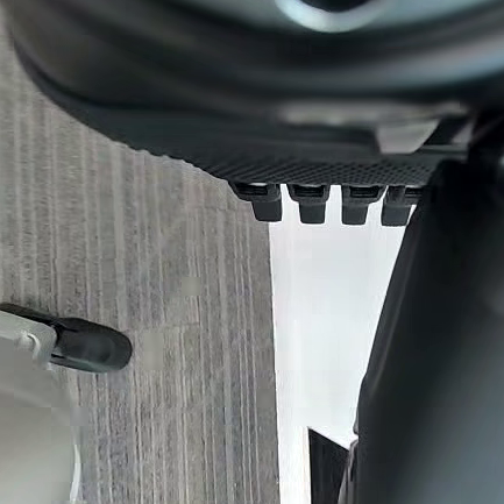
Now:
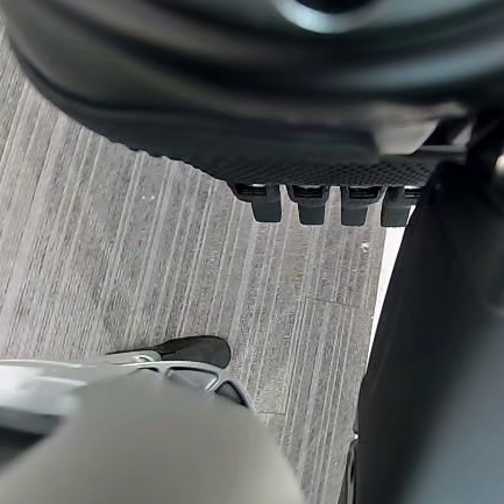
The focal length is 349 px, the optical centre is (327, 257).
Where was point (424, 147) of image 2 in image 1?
on the gripper
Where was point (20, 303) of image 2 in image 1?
out of view
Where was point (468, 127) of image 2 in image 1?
on the gripper
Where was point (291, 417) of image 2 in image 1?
[201, 324]
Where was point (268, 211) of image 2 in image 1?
on the gripper
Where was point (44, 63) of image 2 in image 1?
on the gripper
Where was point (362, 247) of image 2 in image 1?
hidden
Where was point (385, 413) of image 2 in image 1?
on the gripper
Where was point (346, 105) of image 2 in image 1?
on the gripper
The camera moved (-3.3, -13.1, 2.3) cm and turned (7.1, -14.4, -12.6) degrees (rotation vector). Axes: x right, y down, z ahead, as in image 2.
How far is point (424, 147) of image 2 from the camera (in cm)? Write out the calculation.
In image 1: it moves with the camera, so can't triangulate
Depth by eye ≈ 6.0 cm
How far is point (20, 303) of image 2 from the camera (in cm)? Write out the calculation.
In image 1: out of view, so can't triangulate
Depth by eye ≈ 51.8 cm
